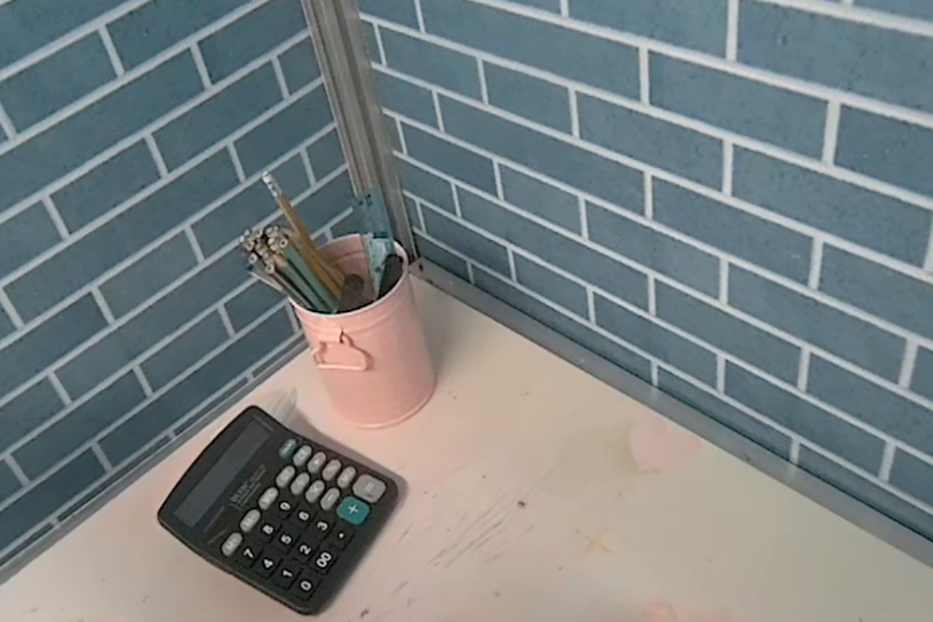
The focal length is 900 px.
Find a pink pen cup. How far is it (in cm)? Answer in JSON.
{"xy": [367, 346], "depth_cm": 67.4}
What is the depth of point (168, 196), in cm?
74.3
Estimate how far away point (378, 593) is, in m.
0.63
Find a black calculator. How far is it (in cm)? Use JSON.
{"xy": [278, 507], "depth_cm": 67.0}
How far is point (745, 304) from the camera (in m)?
0.60
